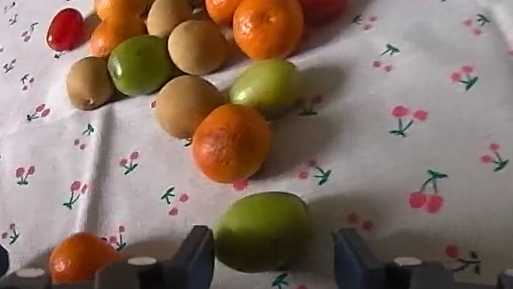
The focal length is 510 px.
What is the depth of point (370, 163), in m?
0.195
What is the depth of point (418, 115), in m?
0.202
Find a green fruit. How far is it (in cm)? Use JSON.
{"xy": [262, 230], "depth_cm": 16.7}
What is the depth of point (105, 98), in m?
0.258
